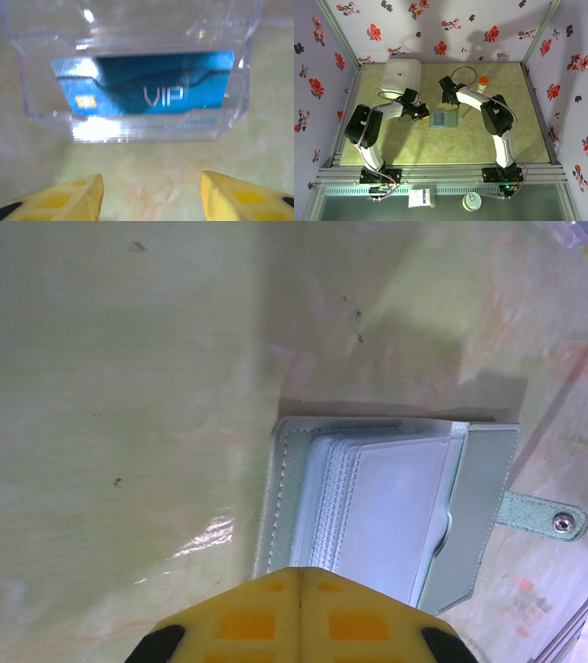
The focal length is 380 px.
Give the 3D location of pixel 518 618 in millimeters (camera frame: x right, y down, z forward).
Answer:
(206, 161, 343)

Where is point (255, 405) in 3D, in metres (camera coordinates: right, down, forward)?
(-0.010, -0.010, 0.099)

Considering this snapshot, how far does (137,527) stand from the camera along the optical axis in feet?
0.290

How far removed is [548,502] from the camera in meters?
0.213

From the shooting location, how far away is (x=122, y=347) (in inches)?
2.99

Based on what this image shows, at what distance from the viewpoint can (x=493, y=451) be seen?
18.3 centimetres

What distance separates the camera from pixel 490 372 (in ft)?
0.574

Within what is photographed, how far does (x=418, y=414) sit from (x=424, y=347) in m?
0.026

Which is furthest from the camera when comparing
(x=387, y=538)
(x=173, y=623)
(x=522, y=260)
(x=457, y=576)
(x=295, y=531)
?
(x=457, y=576)

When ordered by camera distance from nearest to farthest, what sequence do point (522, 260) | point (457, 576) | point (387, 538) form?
1. point (387, 538)
2. point (522, 260)
3. point (457, 576)

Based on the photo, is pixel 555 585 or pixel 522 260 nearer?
pixel 522 260

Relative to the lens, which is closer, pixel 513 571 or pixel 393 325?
pixel 393 325

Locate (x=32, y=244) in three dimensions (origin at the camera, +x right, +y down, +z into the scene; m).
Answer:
(-0.043, -0.033, 0.063)

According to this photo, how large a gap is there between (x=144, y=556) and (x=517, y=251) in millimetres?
184

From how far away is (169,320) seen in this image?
0.080 m

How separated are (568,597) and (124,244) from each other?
1.982 ft

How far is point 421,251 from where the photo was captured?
4.85 inches

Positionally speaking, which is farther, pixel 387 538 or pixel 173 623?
pixel 387 538

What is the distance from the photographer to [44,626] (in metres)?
0.081

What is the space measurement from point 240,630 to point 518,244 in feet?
0.597

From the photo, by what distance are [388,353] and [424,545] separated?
87 mm

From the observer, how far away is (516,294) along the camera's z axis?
171 millimetres

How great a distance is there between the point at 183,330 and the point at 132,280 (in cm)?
1.3
